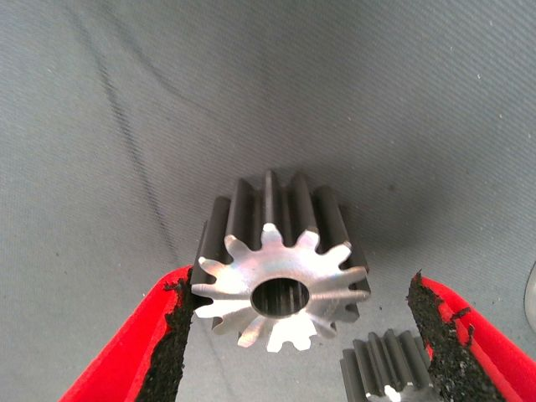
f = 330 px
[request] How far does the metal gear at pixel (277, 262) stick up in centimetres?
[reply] 3.4 centimetres
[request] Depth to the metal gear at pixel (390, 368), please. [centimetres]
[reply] 14.3 centimetres
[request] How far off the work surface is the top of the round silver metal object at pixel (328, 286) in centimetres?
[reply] 3.4 centimetres
